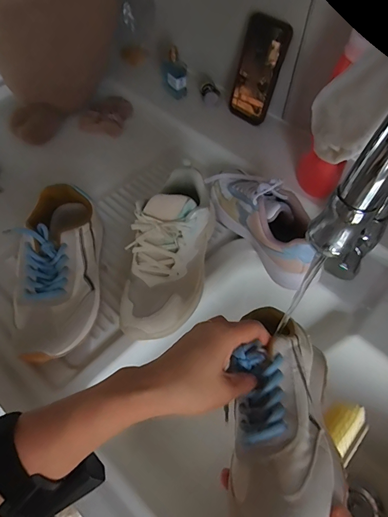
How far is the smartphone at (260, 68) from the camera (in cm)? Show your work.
Opposite edges: (275, 17), (241, 118)
Real size across the line of sight ~ 18.6 cm
Size in the image = sqrt((275 - 241)**2 + (118 - 17)**2) = 107 px
Focal length ~ 360 px
Depth = focal length * real size / size in the image = 360 * 18.6 / 107 = 62.6 cm
